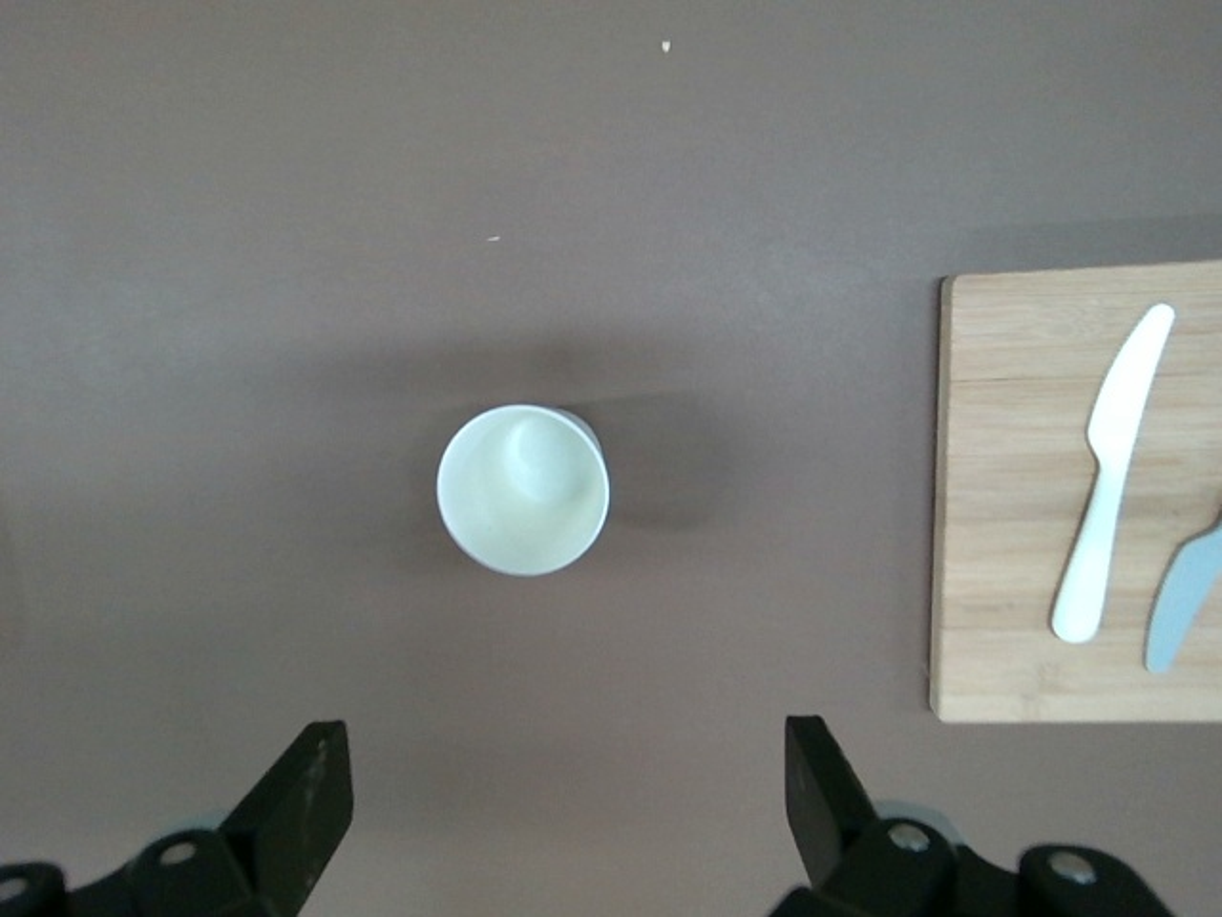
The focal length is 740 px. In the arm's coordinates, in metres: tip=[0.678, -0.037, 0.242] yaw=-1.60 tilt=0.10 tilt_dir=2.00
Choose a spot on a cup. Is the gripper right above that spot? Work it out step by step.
Cup: at (524, 486)
Going straight down, the gripper lands at: (632, 498)
Gap right in the picture ≈ -0.058 m
Gap up in the picture ≈ 0.007 m
Picture right, in the arm's axes = (cos(yaw), sin(yaw)) = (cos(-1.60), sin(-1.60)) = (-0.029, -1.000)
Picture up, in the arm's axes = (-sin(yaw), cos(yaw)) = (1.000, -0.029)
Move = gap right × picture right + gap up × picture up = -0.058 × (-0.029, -1.000) + 0.007 × (1.000, -0.029) = (0.009, 0.058) m
New position = tip + move = (0.678, -0.037) + (0.009, 0.058) = (0.687, 0.021) m
Length of the move = √(0.009² + 0.058²) = 0.059 m
Lined up (within 0.02 m)? 0.059 ≥ 0.02, so no
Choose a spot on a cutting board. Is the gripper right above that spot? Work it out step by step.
Cutting board: at (1033, 342)
Going straight down, the gripper lands at: (632, 498)
Gap right in the picture ≈ 0.201 m
Gap up in the picture ≈ 0.081 m
Picture right, in the arm's axes = (cos(yaw), sin(yaw)) = (cos(-1.60), sin(-1.60)) = (-0.029, -1.000)
Picture up, in the arm's axes = (-sin(yaw), cos(yaw)) = (1.000, -0.029)
Move = gap right × picture right + gap up × picture up = 0.201 × (-0.029, -1.000) + 0.081 × (1.000, -0.029) = (0.075, -0.203) m
New position = tip + move = (0.678, -0.037) + (0.075, -0.203) = (0.753, -0.240) m
Length of the move = √(0.075² + (-0.203)²) = 0.216 m
Lined up (within 0.02 m)? 0.216 ≥ 0.02, so no
